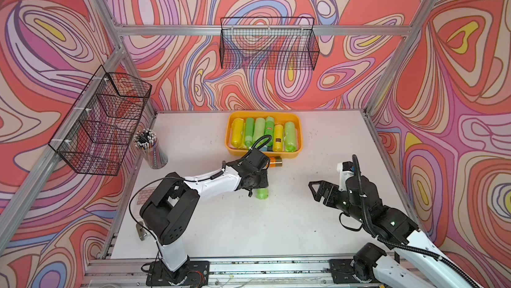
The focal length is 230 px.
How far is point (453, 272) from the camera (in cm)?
45.1
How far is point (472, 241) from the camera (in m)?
0.688
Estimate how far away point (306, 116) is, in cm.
117.5
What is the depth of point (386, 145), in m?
1.122
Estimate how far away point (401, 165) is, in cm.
101.5
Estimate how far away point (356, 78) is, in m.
1.117
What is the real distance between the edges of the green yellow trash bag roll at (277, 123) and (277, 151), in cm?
14.5
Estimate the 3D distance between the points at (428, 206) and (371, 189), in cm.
52.1
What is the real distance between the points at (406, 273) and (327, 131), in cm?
67.3
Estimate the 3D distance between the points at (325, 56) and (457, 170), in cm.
64.3
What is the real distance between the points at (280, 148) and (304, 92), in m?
0.374
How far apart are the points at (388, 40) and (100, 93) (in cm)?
115.1
